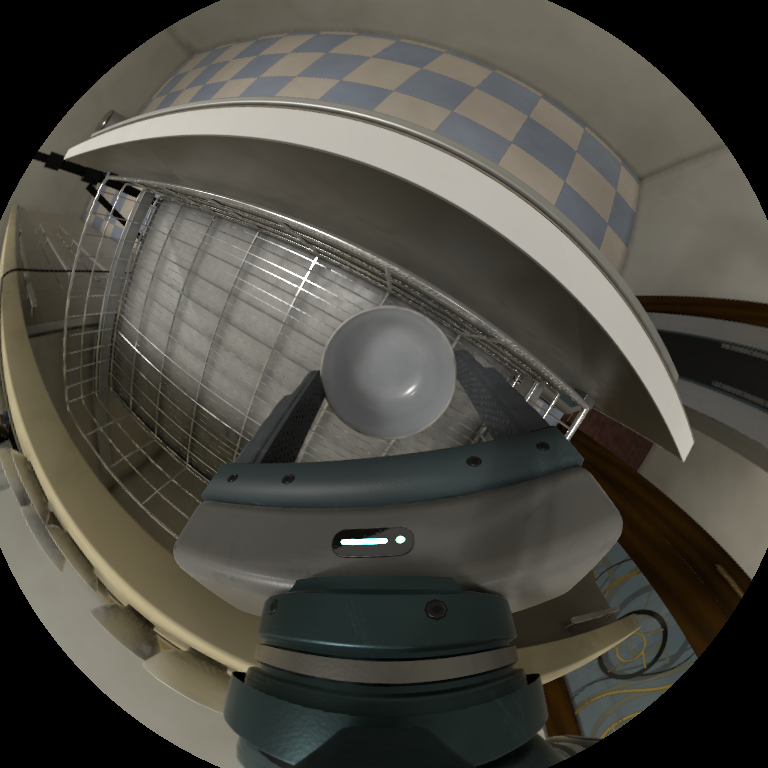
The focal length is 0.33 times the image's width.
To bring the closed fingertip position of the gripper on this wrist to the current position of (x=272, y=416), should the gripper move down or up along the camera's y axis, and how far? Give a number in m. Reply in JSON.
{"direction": "down", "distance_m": 0.028}

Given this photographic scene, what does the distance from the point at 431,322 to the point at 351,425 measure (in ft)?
0.35

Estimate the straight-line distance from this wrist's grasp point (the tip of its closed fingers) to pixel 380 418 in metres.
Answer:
0.05

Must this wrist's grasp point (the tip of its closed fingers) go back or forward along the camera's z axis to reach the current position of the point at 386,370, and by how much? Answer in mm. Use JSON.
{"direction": "forward", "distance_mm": 41}

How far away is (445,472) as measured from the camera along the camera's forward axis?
0.07m

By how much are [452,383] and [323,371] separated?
10.7 cm

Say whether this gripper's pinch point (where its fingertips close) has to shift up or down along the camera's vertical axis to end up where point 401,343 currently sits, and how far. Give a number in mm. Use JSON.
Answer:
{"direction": "up", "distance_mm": 30}

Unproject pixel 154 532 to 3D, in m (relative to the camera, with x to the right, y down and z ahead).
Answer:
(-0.682, 0.441, 0.427)

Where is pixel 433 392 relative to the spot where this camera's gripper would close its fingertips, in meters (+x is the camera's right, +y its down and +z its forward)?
(0.042, 0.017, 0.023)

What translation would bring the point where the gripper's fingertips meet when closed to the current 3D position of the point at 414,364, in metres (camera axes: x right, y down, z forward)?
(0.026, -0.010, 0.037)

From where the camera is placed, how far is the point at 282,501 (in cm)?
6.5

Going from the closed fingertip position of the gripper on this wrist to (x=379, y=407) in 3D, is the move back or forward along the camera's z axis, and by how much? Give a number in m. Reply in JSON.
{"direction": "forward", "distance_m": 0.040}

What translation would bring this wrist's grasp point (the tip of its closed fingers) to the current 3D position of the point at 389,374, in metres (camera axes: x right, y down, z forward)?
(0.002, -0.001, 0.042)

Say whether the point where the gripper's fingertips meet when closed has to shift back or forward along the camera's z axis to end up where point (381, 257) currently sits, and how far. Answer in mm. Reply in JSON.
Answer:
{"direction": "back", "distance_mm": 59}

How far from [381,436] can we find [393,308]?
107mm

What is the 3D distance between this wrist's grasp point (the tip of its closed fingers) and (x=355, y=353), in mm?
50

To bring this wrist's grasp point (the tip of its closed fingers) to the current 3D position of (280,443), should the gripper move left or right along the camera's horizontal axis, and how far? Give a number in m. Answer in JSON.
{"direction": "left", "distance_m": 0.058}

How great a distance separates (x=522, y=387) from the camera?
290 mm

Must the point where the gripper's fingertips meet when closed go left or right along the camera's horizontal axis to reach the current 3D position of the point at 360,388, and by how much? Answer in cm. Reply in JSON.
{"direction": "left", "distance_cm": 2.7}

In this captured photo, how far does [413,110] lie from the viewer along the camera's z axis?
0.62m
